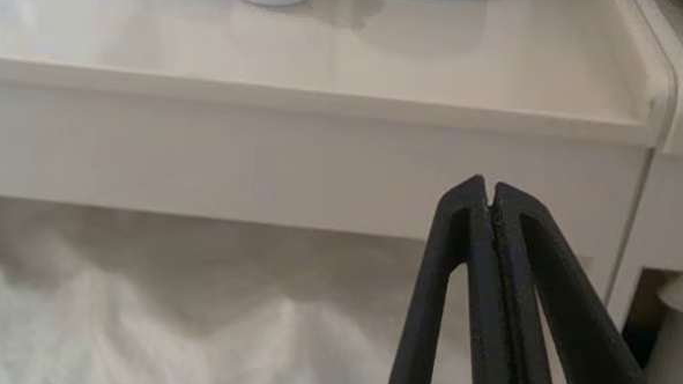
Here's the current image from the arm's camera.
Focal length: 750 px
- Verify: the counter at <146, 44> has smaller depth from the camera than the spot at <52, 221>.
- Yes
- Could you estimate how far the spot at <477, 79> is from the camera? Reply in plain English.
- Looks like 0.48 m.
- I need the depth offset of the spot at <368, 349> relative to the spot at <336, 155>, please. Reply in plain English.
- That's about 0.23 m.
- Find the distance between the spot at <96, 270> and the camera. Reply in plain English.
- Estimated at 0.75 m.
